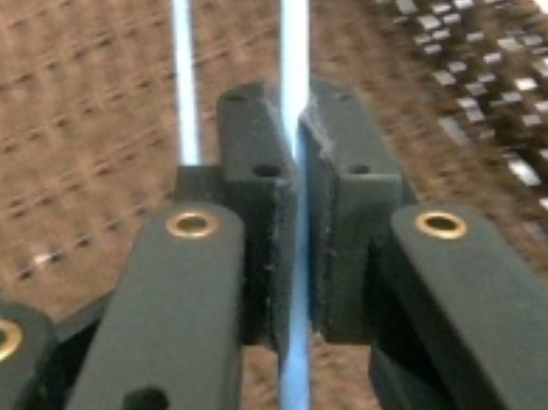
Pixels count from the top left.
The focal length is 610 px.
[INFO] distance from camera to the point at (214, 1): 26 centimetres
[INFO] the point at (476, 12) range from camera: 22 centimetres
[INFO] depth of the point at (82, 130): 23 centimetres
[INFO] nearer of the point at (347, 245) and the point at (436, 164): the point at (347, 245)
